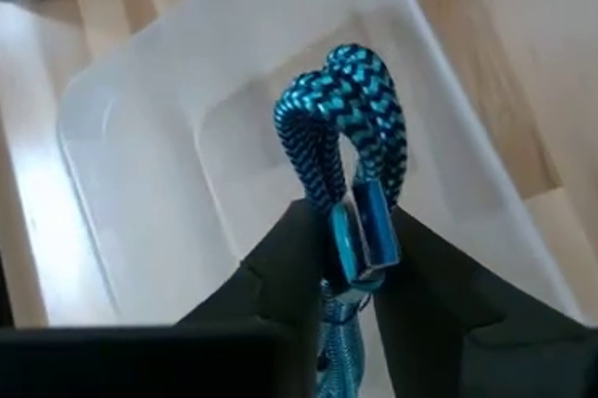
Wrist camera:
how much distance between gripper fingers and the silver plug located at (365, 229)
~24 mm.
